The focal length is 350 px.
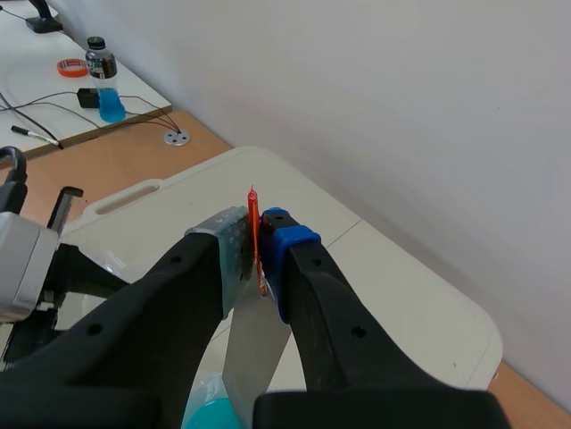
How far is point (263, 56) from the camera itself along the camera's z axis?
0.767m

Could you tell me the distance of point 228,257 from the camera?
111 mm

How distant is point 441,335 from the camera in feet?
1.546

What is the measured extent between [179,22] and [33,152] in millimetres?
501

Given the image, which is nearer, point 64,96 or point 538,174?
point 538,174

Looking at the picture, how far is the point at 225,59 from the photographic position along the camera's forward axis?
857mm

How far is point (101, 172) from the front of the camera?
0.869m

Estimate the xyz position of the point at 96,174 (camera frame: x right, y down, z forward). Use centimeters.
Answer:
(-48.3, -9.4, 86.2)

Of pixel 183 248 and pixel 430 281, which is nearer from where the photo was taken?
pixel 183 248

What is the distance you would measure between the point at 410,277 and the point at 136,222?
422 millimetres

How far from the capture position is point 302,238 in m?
0.103

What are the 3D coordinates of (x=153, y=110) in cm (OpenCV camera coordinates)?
(-41.8, -30.9, 105.3)

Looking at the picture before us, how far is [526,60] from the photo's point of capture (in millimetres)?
453

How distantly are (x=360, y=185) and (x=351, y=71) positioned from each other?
0.762 ft

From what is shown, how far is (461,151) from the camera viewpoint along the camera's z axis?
56.7 cm

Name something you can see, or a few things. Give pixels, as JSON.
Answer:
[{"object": "plate", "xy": [257, 351]}]

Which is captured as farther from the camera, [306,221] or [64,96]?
[64,96]

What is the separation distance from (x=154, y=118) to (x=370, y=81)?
701 millimetres
